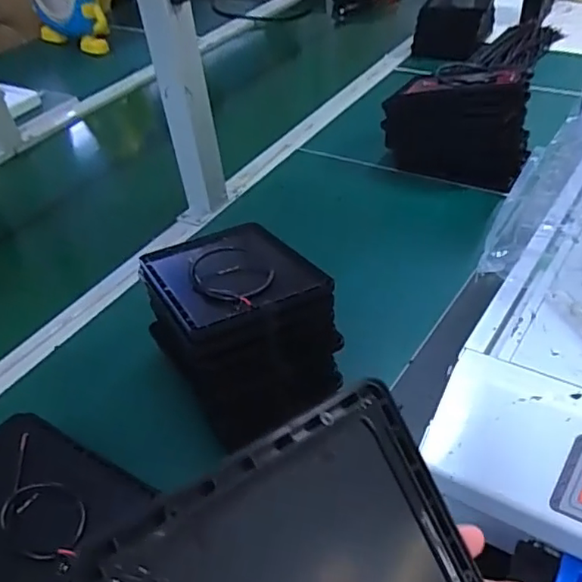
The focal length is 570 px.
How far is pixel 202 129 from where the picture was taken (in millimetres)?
763

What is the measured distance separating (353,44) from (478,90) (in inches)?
47.67

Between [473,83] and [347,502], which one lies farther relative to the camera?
[473,83]

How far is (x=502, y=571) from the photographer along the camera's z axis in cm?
32.3

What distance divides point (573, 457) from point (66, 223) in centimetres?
125.5

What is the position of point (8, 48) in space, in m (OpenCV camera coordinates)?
(-0.703, -0.590, 1.583)

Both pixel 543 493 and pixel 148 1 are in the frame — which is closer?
pixel 543 493

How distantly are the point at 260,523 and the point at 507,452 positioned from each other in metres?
0.189

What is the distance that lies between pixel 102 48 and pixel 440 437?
143.5 cm

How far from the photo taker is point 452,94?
31.76 inches

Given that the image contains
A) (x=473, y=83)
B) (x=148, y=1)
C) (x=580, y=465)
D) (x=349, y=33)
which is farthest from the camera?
(x=349, y=33)

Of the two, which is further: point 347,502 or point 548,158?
point 548,158

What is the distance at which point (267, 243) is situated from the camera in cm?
53.5

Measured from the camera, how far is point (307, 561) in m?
0.169

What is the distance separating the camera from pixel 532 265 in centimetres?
39.2

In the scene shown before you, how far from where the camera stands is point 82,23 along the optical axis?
1.429 meters

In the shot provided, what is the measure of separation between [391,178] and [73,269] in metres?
0.836

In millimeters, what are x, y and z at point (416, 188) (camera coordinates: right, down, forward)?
(185, -141, 856)

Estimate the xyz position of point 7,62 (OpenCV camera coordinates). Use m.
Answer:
(-0.702, -0.550, 1.565)

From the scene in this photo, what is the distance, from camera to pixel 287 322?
1.431 ft

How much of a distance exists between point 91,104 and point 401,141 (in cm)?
75.2

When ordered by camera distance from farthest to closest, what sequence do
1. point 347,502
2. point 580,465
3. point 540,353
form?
point 540,353 → point 580,465 → point 347,502

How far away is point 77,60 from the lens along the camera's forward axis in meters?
1.555
